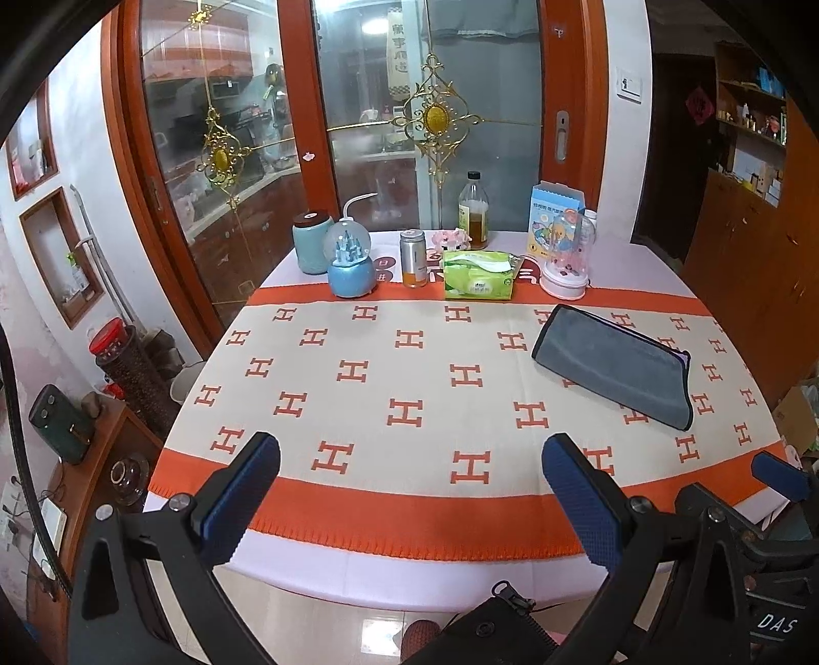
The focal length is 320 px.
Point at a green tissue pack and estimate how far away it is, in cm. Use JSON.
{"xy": [478, 276], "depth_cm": 56.9}
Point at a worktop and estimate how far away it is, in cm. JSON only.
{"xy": [358, 568], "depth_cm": 27.7}
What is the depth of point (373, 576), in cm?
27.0
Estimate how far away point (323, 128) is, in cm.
69.7
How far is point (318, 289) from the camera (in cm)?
67.8
